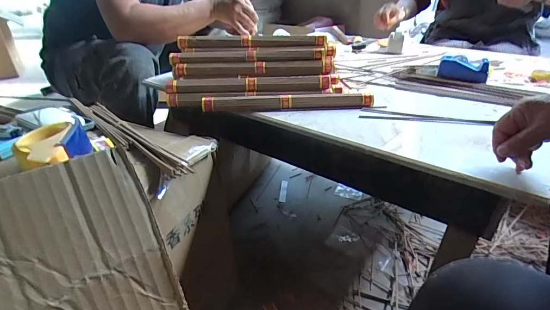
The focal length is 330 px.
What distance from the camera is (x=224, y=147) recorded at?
94.4 cm

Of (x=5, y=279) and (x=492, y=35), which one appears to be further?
(x=492, y=35)

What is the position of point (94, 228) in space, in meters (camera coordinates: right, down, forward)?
(-0.126, 0.051, 0.234)

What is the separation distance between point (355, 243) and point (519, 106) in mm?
595

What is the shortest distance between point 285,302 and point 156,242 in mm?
591

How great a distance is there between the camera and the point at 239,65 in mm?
682

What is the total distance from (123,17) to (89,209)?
0.820 m

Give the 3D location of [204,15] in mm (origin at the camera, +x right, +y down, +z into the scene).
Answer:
(-201, -394, 947)

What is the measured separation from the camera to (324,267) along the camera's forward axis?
0.844 m

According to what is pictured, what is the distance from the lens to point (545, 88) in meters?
0.711

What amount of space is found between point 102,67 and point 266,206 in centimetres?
60.7

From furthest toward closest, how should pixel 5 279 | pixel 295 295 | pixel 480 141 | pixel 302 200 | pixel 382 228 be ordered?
pixel 302 200, pixel 382 228, pixel 295 295, pixel 480 141, pixel 5 279

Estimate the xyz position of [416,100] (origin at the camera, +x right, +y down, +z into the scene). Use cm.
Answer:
(28.6, -11.1, 68.0)

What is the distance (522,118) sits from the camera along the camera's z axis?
38.8cm

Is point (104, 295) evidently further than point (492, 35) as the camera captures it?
No

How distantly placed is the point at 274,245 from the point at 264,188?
0.246m

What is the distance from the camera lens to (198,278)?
71.8cm

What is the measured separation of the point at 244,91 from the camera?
644 millimetres

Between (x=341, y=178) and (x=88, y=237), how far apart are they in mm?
425

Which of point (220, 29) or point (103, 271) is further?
point (220, 29)

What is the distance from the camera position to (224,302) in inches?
28.25

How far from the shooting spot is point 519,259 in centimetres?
86.9

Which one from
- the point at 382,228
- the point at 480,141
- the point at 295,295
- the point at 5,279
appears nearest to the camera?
the point at 5,279
